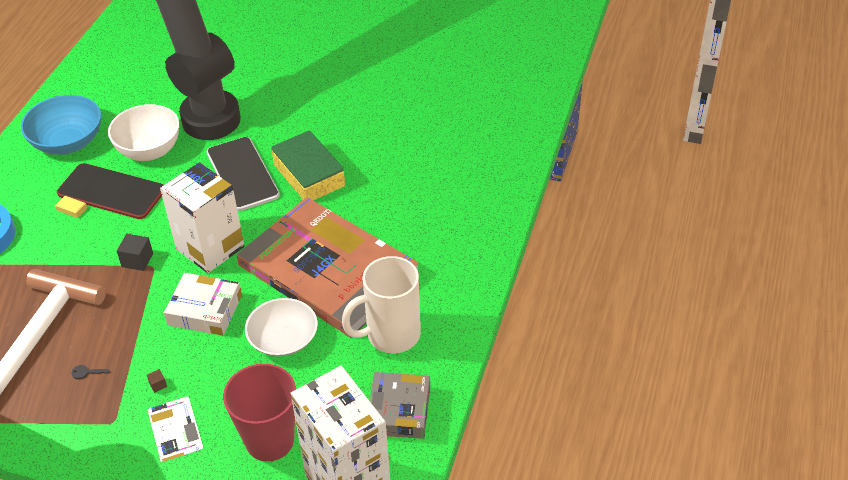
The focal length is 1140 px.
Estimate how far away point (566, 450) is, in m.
2.515
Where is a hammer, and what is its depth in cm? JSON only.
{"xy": [45, 315], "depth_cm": 155.4}
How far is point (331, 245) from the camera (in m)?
1.632
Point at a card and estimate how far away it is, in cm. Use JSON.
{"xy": [175, 429], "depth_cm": 145.0}
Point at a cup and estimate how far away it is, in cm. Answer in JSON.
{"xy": [261, 403], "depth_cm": 143.0}
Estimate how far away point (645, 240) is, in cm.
294.0
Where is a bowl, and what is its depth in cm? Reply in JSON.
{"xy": [61, 124], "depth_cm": 185.0}
